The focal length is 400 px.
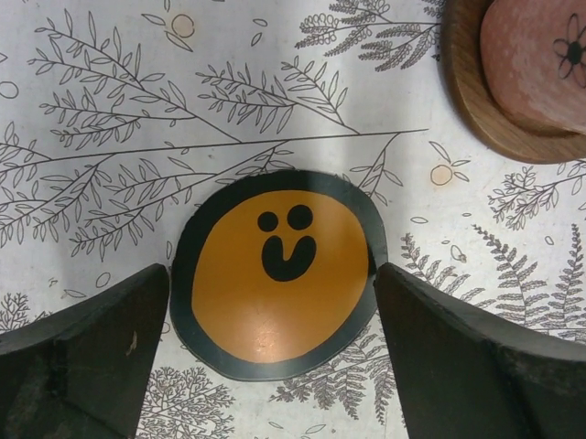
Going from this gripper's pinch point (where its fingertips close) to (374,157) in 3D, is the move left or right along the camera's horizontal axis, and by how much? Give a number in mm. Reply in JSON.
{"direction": "right", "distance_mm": 38}

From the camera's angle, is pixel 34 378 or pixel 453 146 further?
pixel 453 146

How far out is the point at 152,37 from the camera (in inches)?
5.10

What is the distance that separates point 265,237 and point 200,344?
0.05 metres

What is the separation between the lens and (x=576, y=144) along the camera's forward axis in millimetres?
151

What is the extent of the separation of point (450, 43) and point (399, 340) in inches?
4.03

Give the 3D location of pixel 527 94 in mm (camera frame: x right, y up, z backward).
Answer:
(70, 38, -122)

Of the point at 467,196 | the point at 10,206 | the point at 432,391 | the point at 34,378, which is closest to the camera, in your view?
the point at 34,378

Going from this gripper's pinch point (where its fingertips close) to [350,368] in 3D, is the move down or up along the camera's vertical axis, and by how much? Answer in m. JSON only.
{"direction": "down", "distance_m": 0.044}

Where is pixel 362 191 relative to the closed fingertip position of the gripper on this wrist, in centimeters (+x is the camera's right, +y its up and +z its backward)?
(3.4, 3.1, -0.3)

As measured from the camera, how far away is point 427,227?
0.16 metres

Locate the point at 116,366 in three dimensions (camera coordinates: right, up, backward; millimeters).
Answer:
(-46, -38, -100)

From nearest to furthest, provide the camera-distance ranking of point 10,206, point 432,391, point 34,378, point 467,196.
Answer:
point 34,378
point 432,391
point 10,206
point 467,196

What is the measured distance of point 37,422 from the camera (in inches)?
2.62

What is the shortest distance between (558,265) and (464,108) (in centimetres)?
8.2

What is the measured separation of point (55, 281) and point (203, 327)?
0.06m

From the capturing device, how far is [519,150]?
149 millimetres

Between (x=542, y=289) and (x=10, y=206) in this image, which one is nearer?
(x=10, y=206)

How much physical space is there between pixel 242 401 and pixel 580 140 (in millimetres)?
168

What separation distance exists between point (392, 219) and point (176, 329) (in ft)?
0.31

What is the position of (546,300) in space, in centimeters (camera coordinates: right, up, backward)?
(10.9, -3.5, -17.5)

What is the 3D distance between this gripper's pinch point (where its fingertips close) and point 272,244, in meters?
0.01

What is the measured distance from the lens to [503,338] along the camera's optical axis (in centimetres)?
7.9

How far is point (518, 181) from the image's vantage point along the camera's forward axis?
16.0cm

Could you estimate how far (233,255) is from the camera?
0.15 metres

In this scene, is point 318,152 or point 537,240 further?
point 537,240

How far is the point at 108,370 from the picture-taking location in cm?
9.5
